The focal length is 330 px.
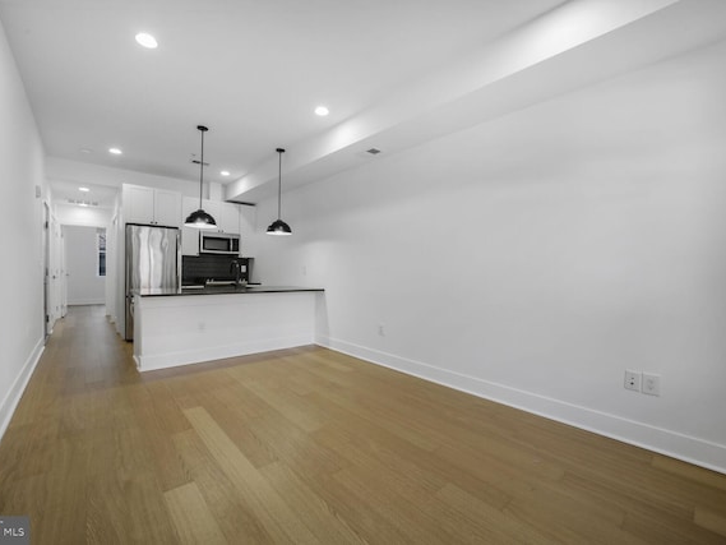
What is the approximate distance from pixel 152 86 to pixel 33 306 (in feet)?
9.36

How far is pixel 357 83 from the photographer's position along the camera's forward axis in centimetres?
299

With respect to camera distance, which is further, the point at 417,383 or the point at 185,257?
the point at 185,257

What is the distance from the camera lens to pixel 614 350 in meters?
2.42

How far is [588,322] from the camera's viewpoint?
2.53 m

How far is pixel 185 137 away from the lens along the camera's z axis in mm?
4151

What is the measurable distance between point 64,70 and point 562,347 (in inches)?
186

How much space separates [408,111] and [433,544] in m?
3.07

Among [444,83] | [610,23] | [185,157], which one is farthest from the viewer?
[185,157]

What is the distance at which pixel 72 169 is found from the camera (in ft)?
16.8

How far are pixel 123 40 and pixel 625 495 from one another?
14.1 ft

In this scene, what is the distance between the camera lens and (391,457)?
2050 millimetres

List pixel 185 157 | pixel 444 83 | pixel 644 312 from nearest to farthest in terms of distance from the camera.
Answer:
pixel 644 312 < pixel 444 83 < pixel 185 157

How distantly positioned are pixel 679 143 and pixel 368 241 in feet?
9.42

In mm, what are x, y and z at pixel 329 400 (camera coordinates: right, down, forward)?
(-301, 1125, 2901)

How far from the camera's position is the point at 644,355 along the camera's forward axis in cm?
230

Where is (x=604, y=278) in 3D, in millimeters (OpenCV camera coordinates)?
(1735, 47, 2469)

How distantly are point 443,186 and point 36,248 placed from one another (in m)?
4.67

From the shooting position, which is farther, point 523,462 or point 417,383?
point 417,383

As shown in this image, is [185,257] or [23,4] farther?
[185,257]

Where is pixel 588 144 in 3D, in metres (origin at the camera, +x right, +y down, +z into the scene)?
(1.67, -0.95, 2.54)

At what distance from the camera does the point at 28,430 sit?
217cm

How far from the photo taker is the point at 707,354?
211cm
